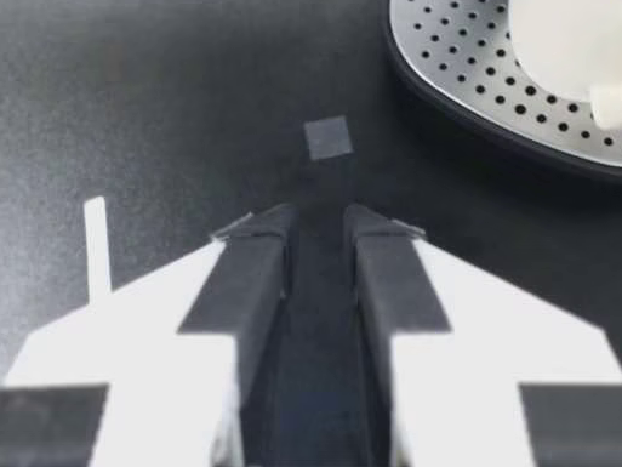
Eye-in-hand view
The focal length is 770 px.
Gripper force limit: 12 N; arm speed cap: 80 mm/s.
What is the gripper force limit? 12 N
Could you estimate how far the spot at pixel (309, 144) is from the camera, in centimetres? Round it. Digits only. 35
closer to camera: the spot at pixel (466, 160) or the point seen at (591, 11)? point seen at (591, 11)
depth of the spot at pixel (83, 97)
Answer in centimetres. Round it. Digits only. 36
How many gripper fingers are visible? Two
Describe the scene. A gripper with two white and dark grey fingers is held over a dark surface. A small grey square lies ahead of the fingertips, and a thin white strip is on the left. At the top right is part of a round, silver-grey piece with rows of small holes and a white object on it.
